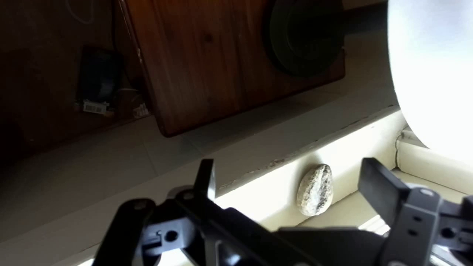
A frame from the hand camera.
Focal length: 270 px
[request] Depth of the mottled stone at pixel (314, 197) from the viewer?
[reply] ~28.1cm
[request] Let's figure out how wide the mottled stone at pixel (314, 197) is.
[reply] ~3.6cm
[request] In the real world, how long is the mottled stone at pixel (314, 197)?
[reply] ~5.3cm
